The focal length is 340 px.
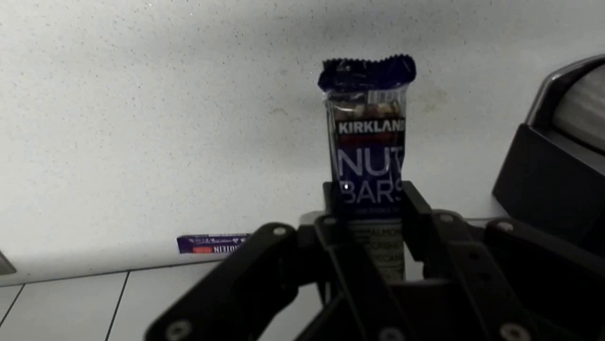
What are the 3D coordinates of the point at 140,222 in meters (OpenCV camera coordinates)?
(-0.297, 0.100, 0.622)

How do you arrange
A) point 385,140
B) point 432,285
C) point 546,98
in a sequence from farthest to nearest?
point 546,98
point 385,140
point 432,285

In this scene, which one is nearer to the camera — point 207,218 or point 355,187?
point 355,187

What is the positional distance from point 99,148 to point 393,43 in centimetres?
45.4

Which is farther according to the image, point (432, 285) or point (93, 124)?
point (93, 124)

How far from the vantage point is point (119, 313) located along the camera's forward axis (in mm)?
625

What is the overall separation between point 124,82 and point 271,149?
0.745ft

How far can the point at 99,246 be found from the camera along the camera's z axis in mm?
646

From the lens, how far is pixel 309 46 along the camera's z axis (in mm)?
461

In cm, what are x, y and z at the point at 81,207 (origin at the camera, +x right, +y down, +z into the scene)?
(-38.0, 6.9, 58.5)

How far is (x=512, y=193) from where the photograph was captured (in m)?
0.619

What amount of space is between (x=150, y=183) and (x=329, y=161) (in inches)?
11.82

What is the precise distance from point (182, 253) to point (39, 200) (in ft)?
0.834

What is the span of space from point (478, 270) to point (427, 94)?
1.575ft

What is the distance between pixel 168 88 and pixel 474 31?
0.427m

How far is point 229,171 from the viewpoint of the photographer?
1.882 ft

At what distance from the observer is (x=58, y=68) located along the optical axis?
441 mm

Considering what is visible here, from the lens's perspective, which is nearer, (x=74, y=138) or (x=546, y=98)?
(x=74, y=138)

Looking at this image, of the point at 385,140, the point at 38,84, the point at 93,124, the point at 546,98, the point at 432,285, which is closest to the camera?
the point at 432,285

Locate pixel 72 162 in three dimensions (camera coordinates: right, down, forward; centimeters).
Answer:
(-35.7, -0.6, 52.9)

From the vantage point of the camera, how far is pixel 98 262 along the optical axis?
67.2 centimetres

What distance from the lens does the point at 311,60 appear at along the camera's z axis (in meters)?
0.472

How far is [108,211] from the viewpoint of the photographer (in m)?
0.597
